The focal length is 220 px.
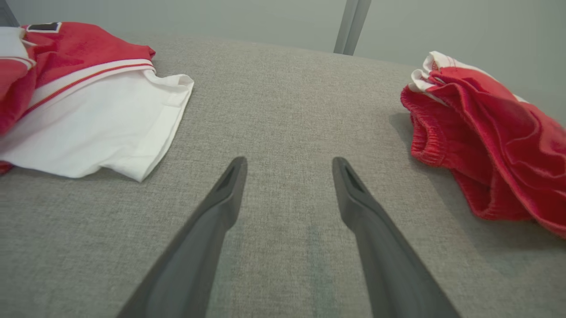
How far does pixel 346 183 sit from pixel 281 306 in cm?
7.6

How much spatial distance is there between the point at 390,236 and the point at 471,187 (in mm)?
150

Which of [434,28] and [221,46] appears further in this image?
[434,28]

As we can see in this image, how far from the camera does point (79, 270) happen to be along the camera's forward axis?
4.21 inches

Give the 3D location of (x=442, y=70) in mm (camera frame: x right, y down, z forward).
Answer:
(132, -67, 173)

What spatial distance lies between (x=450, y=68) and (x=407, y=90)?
0.119 ft

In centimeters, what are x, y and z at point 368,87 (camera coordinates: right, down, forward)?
(10.6, -8.1, 26.6)

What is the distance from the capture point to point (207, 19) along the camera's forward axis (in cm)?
60.0

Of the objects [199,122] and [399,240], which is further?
[199,122]

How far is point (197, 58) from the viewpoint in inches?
10.72

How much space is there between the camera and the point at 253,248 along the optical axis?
0.125 m

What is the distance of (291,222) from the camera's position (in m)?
0.137

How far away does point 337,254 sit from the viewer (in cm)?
12.8

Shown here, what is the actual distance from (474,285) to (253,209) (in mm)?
144

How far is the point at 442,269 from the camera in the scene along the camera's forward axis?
0.422 feet

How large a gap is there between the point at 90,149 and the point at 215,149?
85mm

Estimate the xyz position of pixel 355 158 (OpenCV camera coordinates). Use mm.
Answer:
(60, 5, 178)

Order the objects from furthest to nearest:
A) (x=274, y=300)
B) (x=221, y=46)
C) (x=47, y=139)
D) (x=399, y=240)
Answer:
(x=221, y=46) → (x=47, y=139) → (x=274, y=300) → (x=399, y=240)

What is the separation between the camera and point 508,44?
0.649m

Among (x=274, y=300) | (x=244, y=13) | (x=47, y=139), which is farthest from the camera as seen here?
(x=244, y=13)

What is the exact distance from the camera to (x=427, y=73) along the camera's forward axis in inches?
7.32

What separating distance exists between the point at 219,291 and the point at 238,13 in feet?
2.198

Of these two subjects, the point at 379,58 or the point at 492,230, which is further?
the point at 379,58
